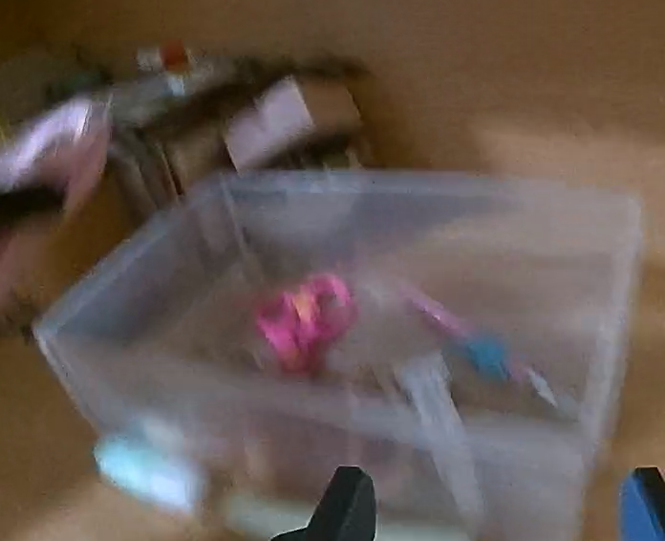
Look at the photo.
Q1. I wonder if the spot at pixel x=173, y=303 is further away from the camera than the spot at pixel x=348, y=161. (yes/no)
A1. no

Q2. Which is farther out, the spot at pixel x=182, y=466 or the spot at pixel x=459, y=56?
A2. spot at pixel x=459, y=56

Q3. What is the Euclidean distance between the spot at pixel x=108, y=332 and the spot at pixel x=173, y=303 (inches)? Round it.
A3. 2

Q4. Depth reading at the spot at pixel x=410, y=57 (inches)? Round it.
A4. 16

